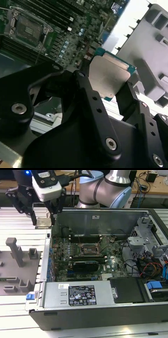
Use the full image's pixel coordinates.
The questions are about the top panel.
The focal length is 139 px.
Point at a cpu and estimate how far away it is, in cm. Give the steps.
Position in the image: (109, 78)
Edge pixels: (89, 65), (123, 85)
Size in pixels = √((123 - 89)² + (85 - 65)²) = 39 px
Real size ≈ 4.1 cm
Depth = focal length · real size / size in pixels = 139 · 4.1 / 39 = 14.6 cm
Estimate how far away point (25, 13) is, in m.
0.311
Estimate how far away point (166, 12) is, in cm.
31.2
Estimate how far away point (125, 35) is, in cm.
34.9
